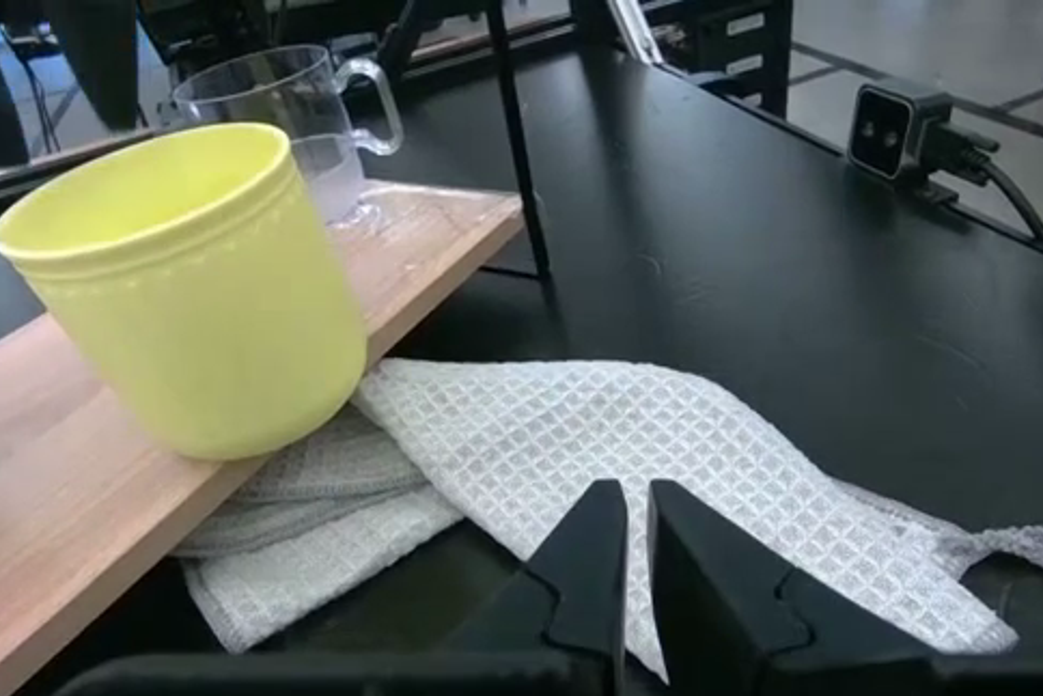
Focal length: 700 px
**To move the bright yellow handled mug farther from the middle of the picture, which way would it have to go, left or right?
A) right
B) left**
B

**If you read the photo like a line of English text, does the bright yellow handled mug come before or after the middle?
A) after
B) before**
B

